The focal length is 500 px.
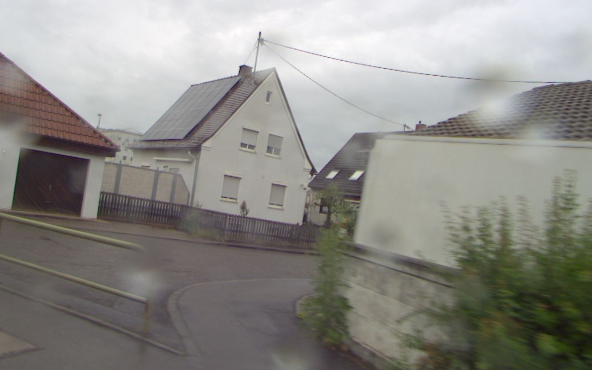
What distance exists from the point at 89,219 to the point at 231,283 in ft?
35.4

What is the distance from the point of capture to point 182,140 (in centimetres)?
2664

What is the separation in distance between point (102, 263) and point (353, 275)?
5549 mm

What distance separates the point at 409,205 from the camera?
19.8ft

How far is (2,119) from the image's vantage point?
1555cm

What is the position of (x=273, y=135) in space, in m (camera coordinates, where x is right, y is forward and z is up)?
(-1.32, 27.43, 2.63)

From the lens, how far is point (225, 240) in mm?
19249

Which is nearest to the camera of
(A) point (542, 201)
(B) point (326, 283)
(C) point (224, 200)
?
(A) point (542, 201)

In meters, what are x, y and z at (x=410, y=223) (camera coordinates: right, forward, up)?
(1.32, 6.00, -0.43)

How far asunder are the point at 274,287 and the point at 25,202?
11530 millimetres

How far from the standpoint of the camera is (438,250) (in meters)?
5.63

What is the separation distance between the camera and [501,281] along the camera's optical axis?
3.51m

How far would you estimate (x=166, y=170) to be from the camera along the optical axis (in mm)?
27365

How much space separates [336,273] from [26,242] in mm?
7680

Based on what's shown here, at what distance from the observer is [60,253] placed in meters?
9.13

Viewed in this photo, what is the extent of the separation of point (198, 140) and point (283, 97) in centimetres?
551

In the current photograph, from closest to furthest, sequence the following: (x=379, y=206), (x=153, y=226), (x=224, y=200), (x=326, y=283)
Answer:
1. (x=326, y=283)
2. (x=379, y=206)
3. (x=153, y=226)
4. (x=224, y=200)

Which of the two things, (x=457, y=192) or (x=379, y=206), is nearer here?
(x=457, y=192)

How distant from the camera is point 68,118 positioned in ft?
56.5

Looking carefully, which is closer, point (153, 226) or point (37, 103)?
point (37, 103)

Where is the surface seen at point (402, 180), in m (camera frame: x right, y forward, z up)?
(1.26, 6.17, 0.04)

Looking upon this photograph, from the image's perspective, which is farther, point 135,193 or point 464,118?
point 135,193

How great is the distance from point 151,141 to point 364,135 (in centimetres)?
2609
